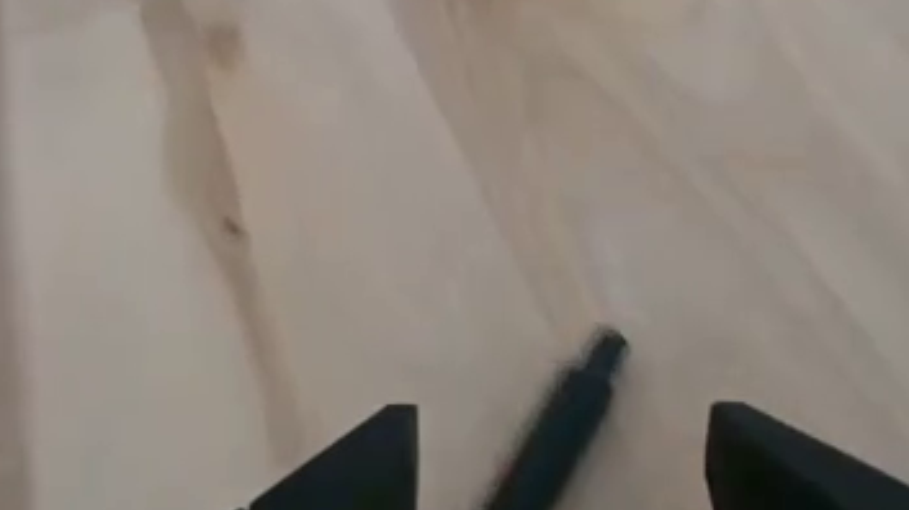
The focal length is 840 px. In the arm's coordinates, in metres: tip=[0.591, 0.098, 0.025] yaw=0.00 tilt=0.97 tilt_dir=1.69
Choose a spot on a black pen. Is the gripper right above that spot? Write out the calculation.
Black pen: at (503, 508)
Spot straight below the gripper: (572, 500)
Error right in the picture ≈ -0.010 m
Error up in the picture ≈ -0.002 m
Picture right, in the arm's axes = (cos(yaw), sin(yaw)) = (cos(0.00), sin(0.00)) = (1.000, 0.000)
Picture up, in the arm's axes = (-sin(yaw), cos(yaw)) = (0.000, 1.000)
Move = error right × picture right + error up × picture up = -0.010 × (1.000, 0.000) + (-0.002) × (0.000, 1.000) = (-0.010, -0.002) m
Target = tip + move = (0.591, 0.098) + (-0.010, -0.002) = (0.581, 0.096) m
Length of the move = √((-0.010)² + (-0.002)²) = 0.010 m
Lined up (within 0.02 m)? 0.010 < 0.02, so yes
